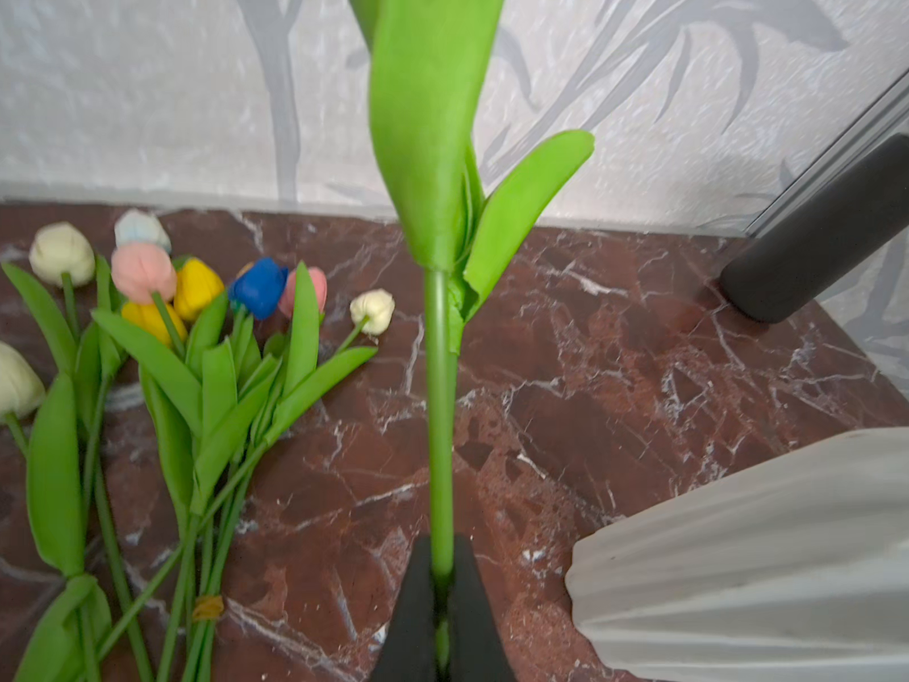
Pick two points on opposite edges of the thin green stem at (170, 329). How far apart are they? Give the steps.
Real size ~ 4.8 cm
Edges: (154, 291), (183, 357)
Apparent size = sqrt((183 - 154)**2 + (357 - 291)**2) = 72 px
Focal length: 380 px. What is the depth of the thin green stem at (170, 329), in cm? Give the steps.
Distance from the camera = focal length * real size / apparent size = 380 * 4.8 / 72 = 25.3 cm
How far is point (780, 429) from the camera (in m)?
0.42
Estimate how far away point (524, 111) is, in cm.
43.5
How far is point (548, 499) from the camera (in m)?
0.31
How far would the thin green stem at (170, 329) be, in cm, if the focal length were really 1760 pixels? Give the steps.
Distance from the camera = focal length * real size / apparent size = 1760 * 4.8 / 72 = 117.3 cm
